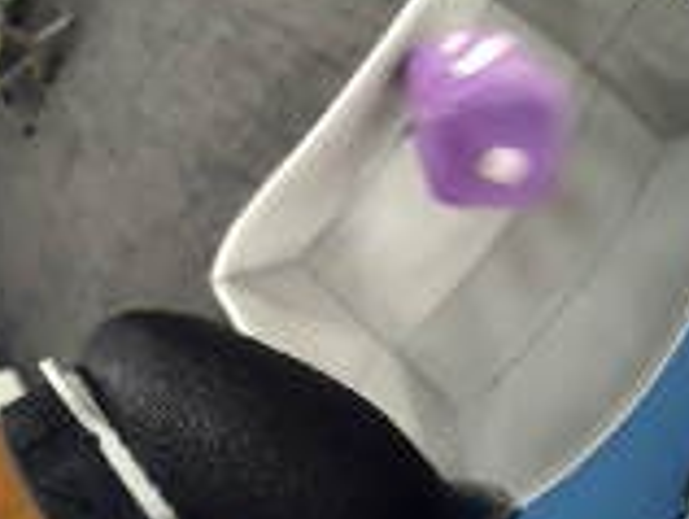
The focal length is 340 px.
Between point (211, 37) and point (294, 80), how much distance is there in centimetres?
45.6

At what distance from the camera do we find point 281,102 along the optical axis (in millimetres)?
1144

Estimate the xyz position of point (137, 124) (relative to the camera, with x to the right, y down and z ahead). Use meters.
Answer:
(-0.920, -0.614, 1.270)

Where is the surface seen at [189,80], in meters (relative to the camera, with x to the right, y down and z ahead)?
(-0.606, -0.756, 1.194)

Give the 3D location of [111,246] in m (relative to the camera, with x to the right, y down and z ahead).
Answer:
(-1.092, -0.013, 1.384)

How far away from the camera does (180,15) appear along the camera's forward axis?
3.769 ft

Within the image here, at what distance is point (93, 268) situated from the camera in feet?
4.67

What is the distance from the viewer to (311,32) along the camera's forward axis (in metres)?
1.08

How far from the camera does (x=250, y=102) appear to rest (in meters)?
1.17

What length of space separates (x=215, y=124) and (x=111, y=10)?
1092 mm

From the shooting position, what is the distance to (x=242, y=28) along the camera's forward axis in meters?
1.12

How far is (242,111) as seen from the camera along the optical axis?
1176 mm

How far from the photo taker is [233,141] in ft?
3.94

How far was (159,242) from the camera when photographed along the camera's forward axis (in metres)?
1.32
